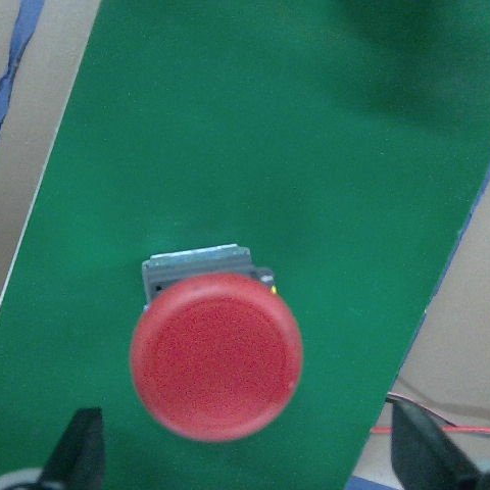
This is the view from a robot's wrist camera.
Question: The red button located at (217, 347) — how much sideways and how much up or down to line up (m)? Just the number. Use signs: + is left and up.
Answer: [0.009, 0.034]

